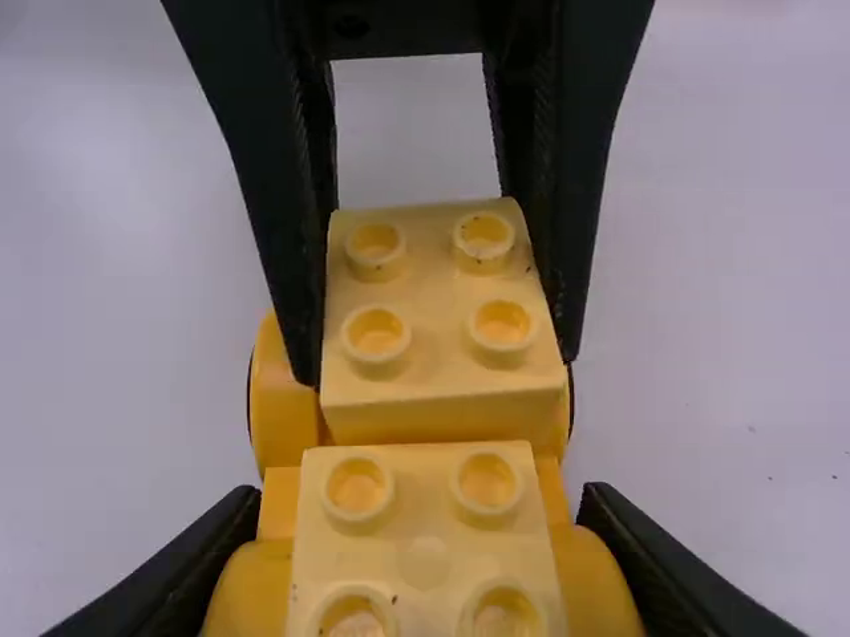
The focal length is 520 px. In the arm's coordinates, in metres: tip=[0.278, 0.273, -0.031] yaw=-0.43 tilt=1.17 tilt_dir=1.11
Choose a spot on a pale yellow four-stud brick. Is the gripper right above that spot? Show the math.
Pale yellow four-stud brick: pixel (441, 293)
Going straight down, the gripper lands at: (430, 515)
Error right in the image ≈ -0.001 m
Error up in the image ≈ 0.016 m
Image right, in the arm's axes = (cos(yaw), sin(yaw)) = (cos(-0.43), sin(-0.43)) = (0.909, -0.417)
Image up, in the arm's axes = (-sin(yaw), cos(yaw)) = (0.417, 0.909)
Move = error right × image right + error up × image up = -0.001 × (0.909, -0.417) + 0.016 × (0.417, 0.909) = (0.006, 0.015) m
Goal = tip + move = (0.278, 0.273) + (0.006, 0.015) = (0.284, 0.288) m
Distance to move = √(0.006² + 0.015²) = 0.016 m
Lined up (within 0.02 m)? 0.016 < 0.02, so yes
